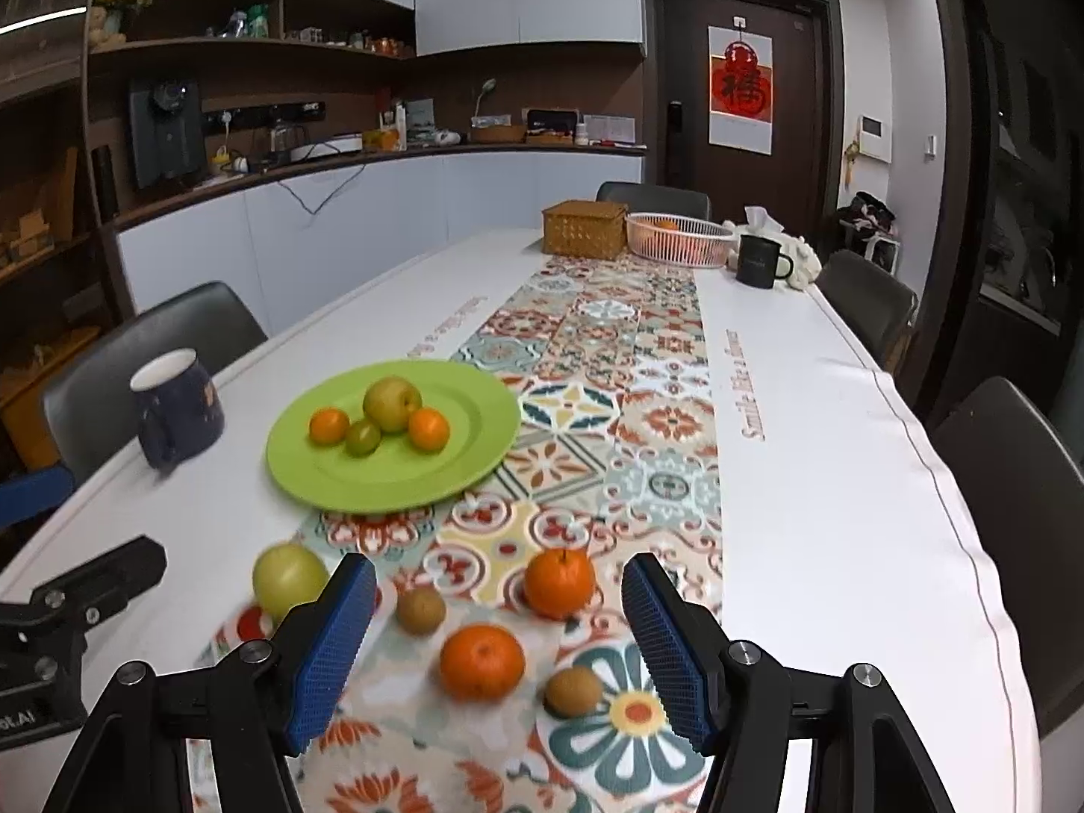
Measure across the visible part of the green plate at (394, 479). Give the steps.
Actual size ~ 21.5 cm
Opposite edges: (265, 455), (519, 416)
Apparent size = sqrt((519 - 265)**2 + (455 - 416)**2) = 257 px
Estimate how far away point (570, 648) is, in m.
0.232
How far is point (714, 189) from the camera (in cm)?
190.5
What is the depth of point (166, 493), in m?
0.339
